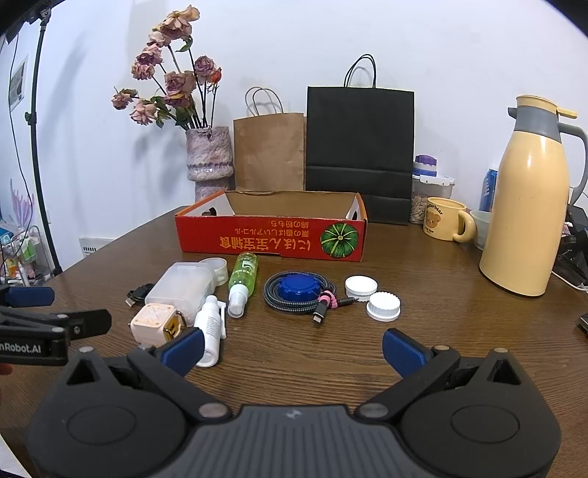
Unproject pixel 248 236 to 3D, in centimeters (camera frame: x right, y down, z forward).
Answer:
(-7.7, -4.8, 44.3)

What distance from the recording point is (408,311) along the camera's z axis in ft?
1.020

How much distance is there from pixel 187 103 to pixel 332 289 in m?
0.577

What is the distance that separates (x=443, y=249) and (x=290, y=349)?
0.392 meters

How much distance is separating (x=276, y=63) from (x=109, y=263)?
665mm

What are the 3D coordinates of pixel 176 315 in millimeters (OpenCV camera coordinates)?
(-124, 52, 264)

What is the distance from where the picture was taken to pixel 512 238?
31.5cm

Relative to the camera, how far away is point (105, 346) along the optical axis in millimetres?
245

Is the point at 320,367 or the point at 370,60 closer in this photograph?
the point at 320,367

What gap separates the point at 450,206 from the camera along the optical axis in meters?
0.550

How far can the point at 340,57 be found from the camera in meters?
0.573

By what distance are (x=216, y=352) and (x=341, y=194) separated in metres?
0.480

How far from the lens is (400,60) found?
536 mm

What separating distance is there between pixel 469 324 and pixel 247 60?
828mm

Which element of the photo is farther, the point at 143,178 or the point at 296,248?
the point at 143,178

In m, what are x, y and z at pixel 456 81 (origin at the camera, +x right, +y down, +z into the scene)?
(0.438, -0.502, 0.519)

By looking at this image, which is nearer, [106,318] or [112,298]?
[106,318]

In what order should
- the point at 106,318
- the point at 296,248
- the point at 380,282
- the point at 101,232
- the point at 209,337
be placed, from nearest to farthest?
the point at 106,318
the point at 209,337
the point at 380,282
the point at 296,248
the point at 101,232

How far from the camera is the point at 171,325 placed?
9.87 inches

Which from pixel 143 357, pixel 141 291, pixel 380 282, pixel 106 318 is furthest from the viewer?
pixel 380 282

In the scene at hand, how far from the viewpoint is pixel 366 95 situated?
52.1cm

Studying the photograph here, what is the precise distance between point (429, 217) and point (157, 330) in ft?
1.821

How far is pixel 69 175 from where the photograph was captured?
946 mm
